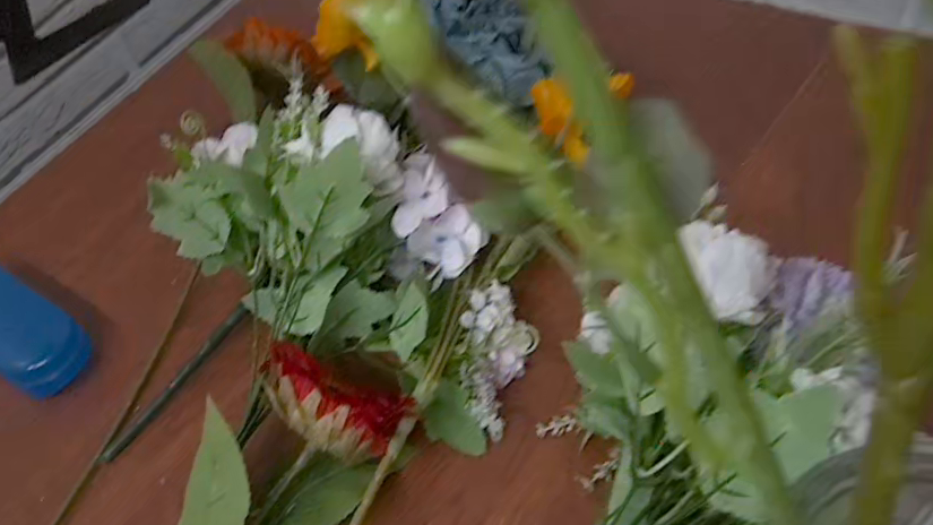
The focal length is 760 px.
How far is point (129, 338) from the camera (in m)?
0.529
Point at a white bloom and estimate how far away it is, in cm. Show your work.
Location: (731, 260)
Edges: (713, 223), (757, 322)
Span in the image = √((757 − 713)² + (322 − 223)²) = 108 px
Physical span ≈ 4.1 cm
Distance = focal length × physical span / span in the image = 760 × 4.1 / 108 = 28.9 cm
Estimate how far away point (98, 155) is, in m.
0.677
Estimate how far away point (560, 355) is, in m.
0.427
